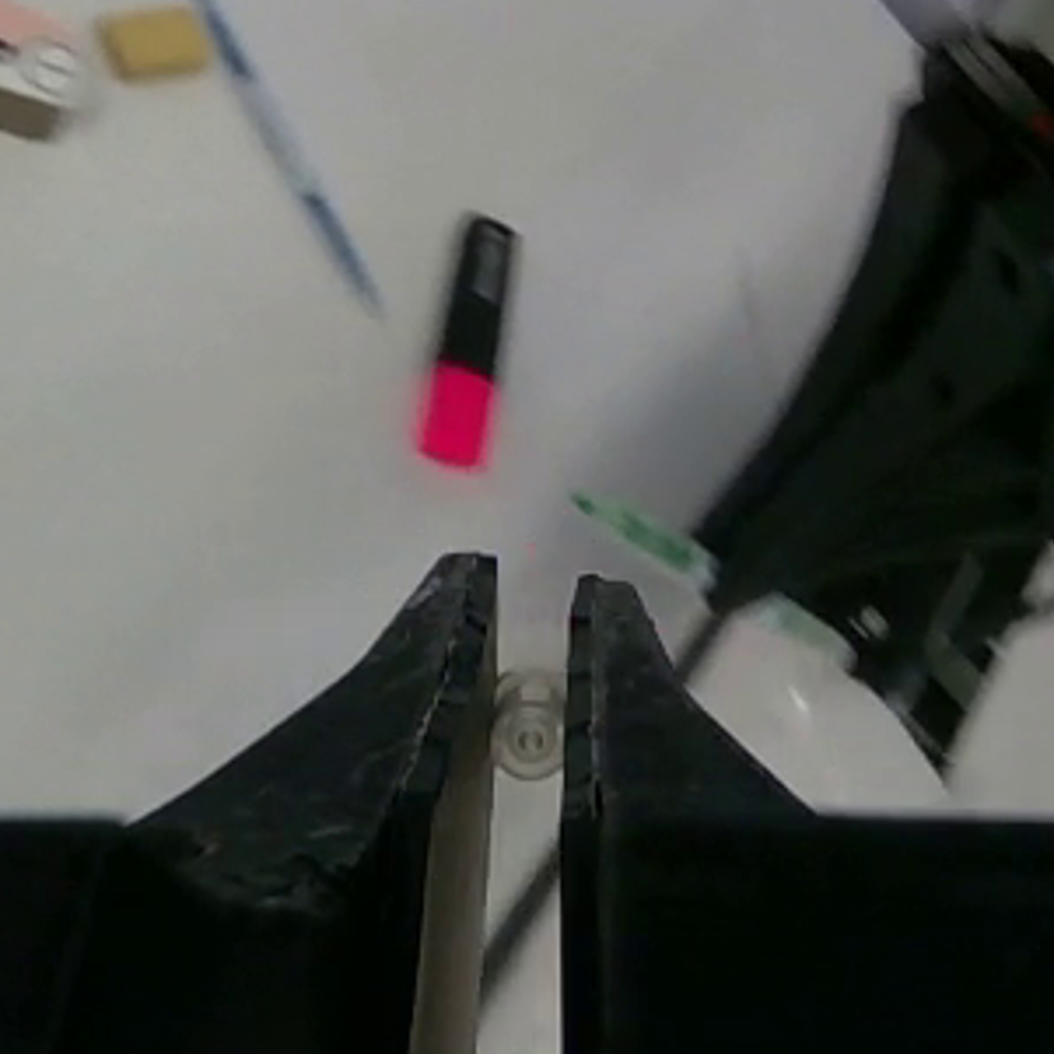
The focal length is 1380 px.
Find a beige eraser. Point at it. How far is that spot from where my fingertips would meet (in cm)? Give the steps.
Where the fingertips would meet: pixel (536, 597), depth ≈ 14.9 cm
Beige eraser: pixel (152, 43), depth ≈ 49.0 cm
Ahead = object depth - fingertip depth = 49.0 - 14.9 = 34.1 cm
Right of the fingertips ≈ -15.1 cm
Down from the fingertips ≈ -16.0 cm
Distance = √(ahead² + right² + down²) = √(34.1² + (-15.1)² + (-16.0)²) = 40.6 cm
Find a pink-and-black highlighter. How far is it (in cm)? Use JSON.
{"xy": [463, 376], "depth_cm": 51.1}
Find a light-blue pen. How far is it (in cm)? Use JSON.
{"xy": [260, 106], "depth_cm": 51.8}
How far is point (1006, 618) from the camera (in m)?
0.646
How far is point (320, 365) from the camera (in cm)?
49.8
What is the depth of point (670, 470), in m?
0.570
